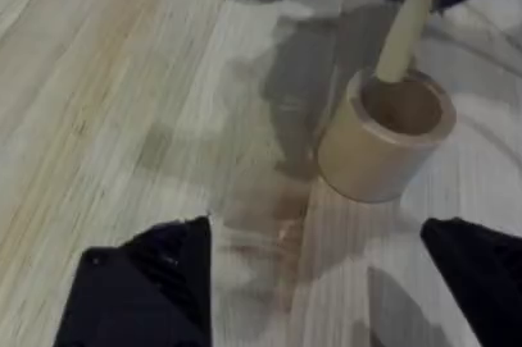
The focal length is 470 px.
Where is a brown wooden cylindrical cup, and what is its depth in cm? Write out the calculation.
Position in the image: (371, 137)
Endpoints: (334, 188), (425, 76)
Size in the image = sqrt((425 - 334)^2 + (188 - 76)^2) = 144 px
Actual size ≈ 8.0 cm
Distance = focal length * actual size / size in the image = 470 * 8.0 / 144 = 26.1 cm
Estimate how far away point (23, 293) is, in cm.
23.7
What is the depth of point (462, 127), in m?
0.32
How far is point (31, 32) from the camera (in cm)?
33.1
